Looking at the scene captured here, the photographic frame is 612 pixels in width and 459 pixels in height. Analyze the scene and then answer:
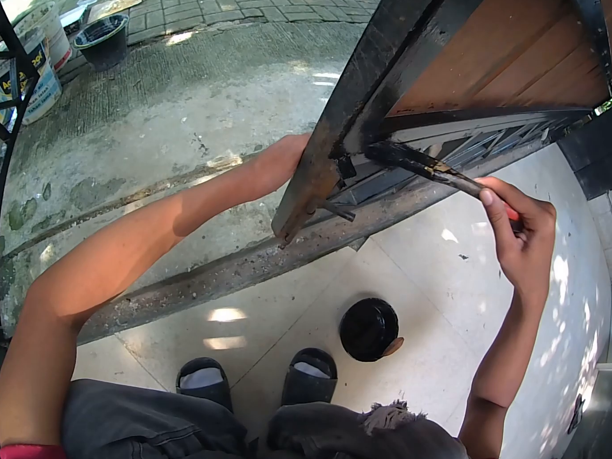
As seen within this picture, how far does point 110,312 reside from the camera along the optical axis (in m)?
0.526

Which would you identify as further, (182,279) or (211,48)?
(211,48)

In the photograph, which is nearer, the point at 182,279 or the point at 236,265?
the point at 182,279

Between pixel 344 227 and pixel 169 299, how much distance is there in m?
0.493

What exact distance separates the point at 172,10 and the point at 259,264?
1.525 metres

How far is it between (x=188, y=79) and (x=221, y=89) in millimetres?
162

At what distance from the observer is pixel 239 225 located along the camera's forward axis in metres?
0.633

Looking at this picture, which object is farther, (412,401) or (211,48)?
(211,48)

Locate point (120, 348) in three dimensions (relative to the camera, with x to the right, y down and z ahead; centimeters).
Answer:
(-40.6, 26.6, 46.0)

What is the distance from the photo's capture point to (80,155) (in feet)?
2.139

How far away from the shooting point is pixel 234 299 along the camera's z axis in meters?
0.563

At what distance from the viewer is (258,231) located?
0.637 meters

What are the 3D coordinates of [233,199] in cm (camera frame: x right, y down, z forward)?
(-7.8, -3.3, 28.6)

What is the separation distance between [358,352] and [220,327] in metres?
0.311

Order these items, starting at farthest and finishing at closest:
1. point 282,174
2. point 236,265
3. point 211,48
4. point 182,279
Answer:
point 211,48, point 236,265, point 182,279, point 282,174

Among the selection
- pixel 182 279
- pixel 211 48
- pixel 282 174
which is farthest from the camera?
pixel 211 48

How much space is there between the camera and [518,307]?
0.735 ft

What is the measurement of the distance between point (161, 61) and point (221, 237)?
34.83 inches

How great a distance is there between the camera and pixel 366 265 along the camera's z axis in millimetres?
658

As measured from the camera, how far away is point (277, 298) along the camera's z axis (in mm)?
582

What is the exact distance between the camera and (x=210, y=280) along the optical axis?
0.620 meters

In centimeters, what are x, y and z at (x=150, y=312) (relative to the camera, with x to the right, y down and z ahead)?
(-37.1, 20.2, 56.1)

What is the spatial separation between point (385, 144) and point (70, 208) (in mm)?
808
